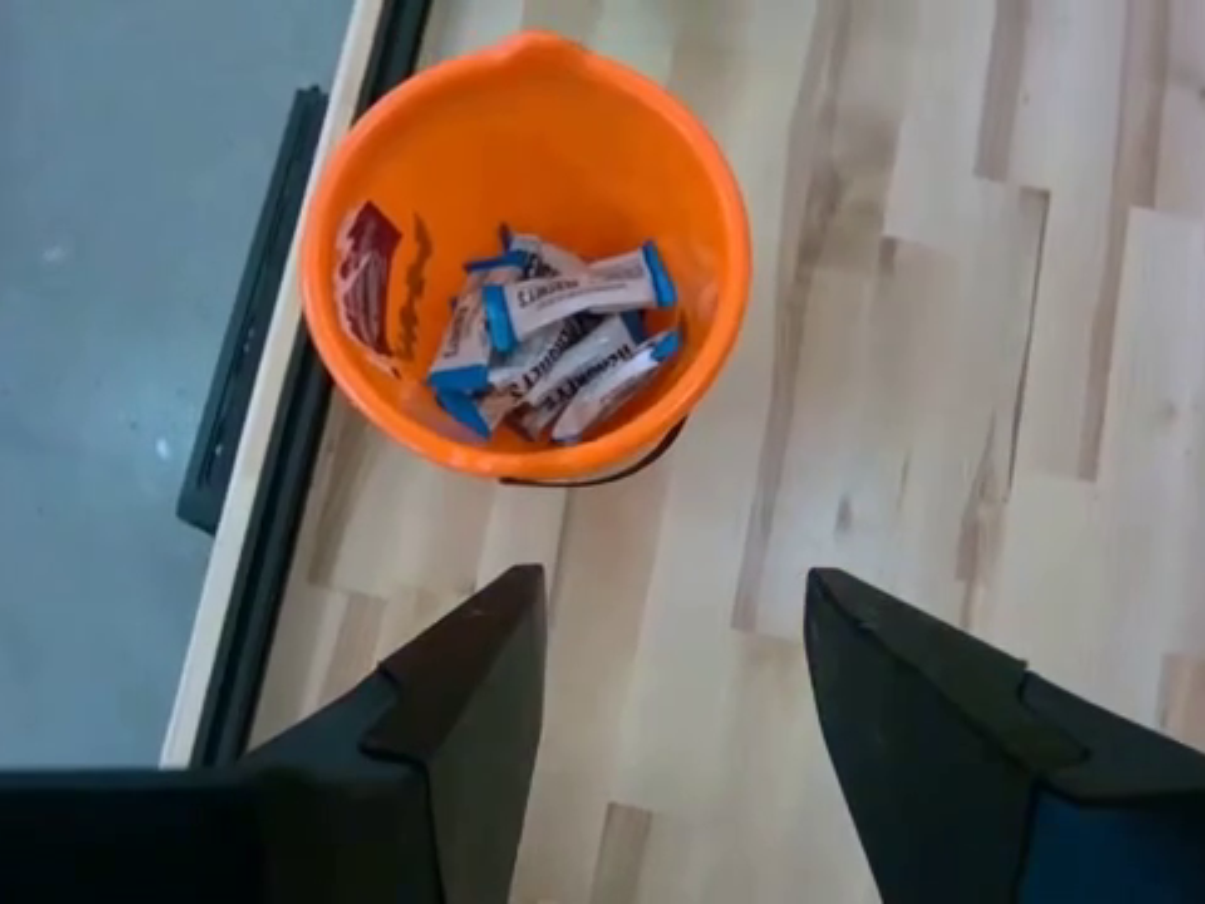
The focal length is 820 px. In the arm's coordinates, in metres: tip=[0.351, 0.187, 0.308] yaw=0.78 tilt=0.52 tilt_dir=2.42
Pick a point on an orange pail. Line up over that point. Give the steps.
Orange pail: pixel (528, 139)
Spot straight below the gripper: (654, 601)
Offset right in the image ≈ -0.054 m
Offset up in the image ≈ 0.198 m
Image right, in the arm's axes = (cos(yaw), sin(yaw)) = (cos(0.78), sin(0.78)) = (0.711, 0.703)
Image up, in the arm's axes = (-sin(yaw), cos(yaw)) = (-0.703, 0.711)
Move = offset right × image right + offset up × image up = -0.054 × (0.711, 0.703) + 0.198 × (-0.703, 0.711) = (-0.178, 0.103) m
Target = tip + move = (0.351, 0.187) + (-0.178, 0.103) = (0.173, 0.290) m
Length of the move = √((-0.178)² + 0.103²) = 0.206 m
Lined up before the move (within 0.02 m)? 0.206 ≥ 0.02, so no
